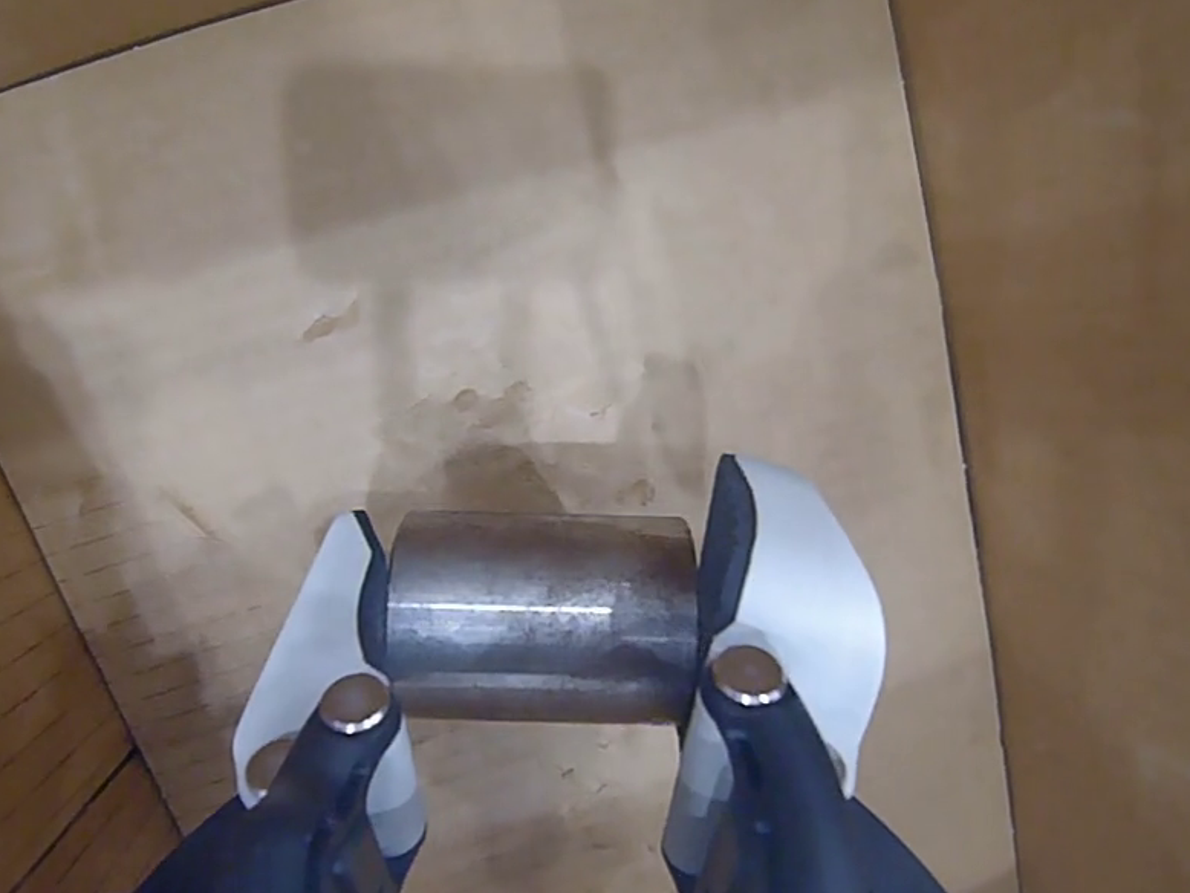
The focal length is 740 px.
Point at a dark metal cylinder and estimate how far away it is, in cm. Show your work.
Location: (534, 616)
Edge pixels: (532, 723), (538, 516)
Span in the image = sqrt((538 - 532)^2 + (723 - 516)^2) = 207 px
Actual span ≈ 3.2 cm
Depth = focal length * actual span / span in the image = 740 * 3.2 / 207 = 11.4 cm
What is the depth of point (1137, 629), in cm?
14.4
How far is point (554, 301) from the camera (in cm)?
16.8
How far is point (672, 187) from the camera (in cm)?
16.5
